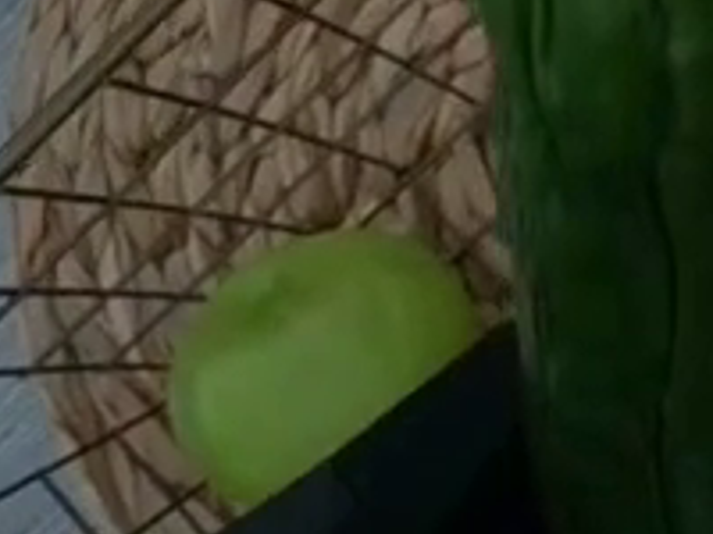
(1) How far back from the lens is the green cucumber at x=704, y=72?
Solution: 2.6 inches
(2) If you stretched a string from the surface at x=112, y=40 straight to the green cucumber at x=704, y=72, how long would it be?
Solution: 9.6 inches
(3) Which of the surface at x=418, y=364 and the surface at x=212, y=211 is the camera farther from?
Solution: the surface at x=212, y=211
